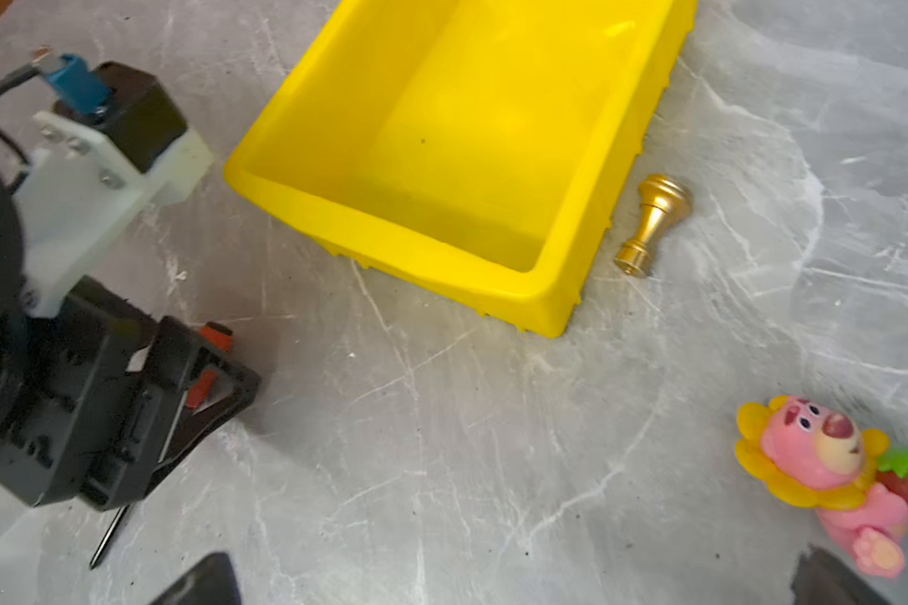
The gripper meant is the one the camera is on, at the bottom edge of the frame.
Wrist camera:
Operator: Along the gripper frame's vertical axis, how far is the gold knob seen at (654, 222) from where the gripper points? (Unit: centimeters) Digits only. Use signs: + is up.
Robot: -2.3
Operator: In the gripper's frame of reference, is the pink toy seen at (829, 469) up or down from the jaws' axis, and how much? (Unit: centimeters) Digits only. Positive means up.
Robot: -6.4
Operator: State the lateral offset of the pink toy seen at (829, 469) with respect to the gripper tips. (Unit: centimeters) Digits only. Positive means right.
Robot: 11.3
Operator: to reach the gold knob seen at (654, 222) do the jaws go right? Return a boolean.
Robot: true
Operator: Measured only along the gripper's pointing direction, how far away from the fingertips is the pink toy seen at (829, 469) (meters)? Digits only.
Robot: 0.083
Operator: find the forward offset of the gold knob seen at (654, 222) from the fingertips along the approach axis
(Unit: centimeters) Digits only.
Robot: 19.3
